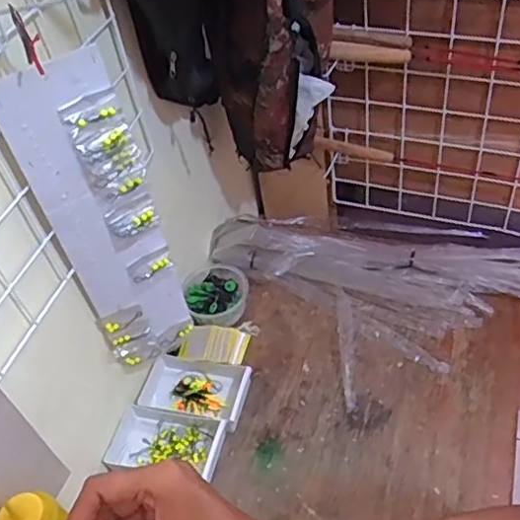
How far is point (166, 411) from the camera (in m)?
0.789
